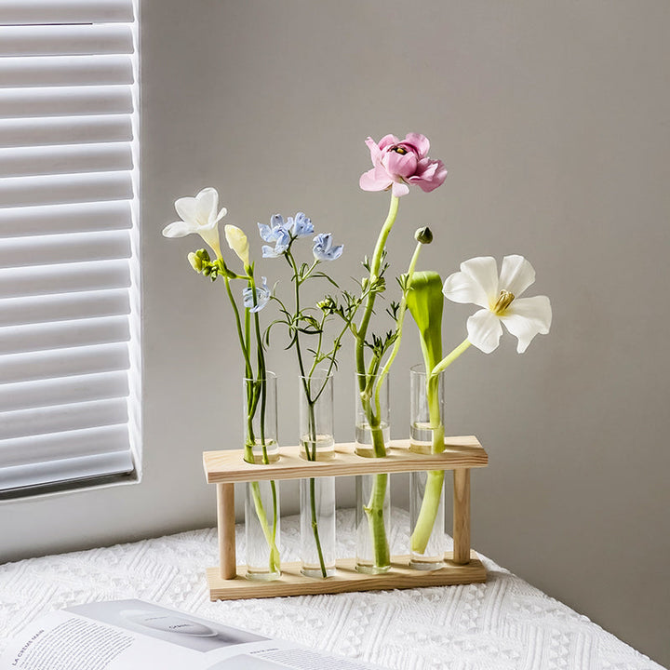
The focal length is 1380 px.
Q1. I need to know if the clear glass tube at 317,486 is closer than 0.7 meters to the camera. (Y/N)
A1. N

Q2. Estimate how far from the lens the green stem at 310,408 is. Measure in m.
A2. 1.30 meters

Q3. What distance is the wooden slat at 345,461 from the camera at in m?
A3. 1.31 meters

